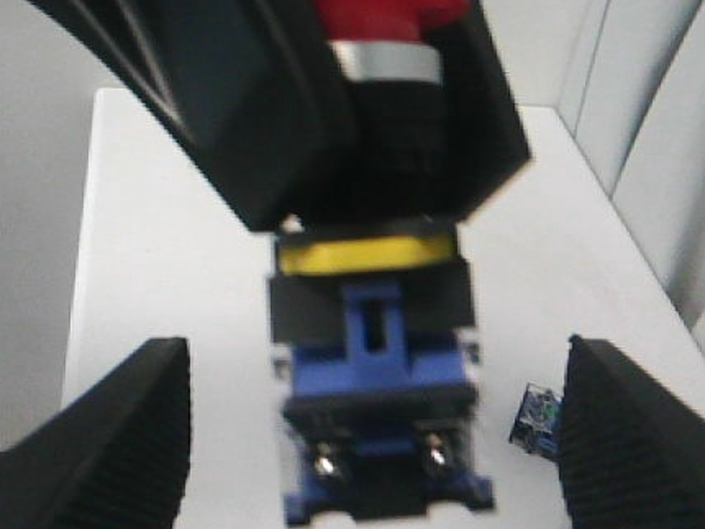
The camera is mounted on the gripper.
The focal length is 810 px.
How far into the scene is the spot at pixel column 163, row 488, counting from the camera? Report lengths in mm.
approx. 105 mm
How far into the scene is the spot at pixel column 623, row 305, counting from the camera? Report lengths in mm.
approx. 673 mm
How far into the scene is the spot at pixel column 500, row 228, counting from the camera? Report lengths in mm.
approx. 717 mm
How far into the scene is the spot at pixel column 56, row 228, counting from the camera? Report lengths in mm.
approx. 882 mm
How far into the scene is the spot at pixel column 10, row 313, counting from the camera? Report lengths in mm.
approx. 969 mm
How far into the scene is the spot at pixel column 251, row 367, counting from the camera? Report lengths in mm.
approx. 576 mm
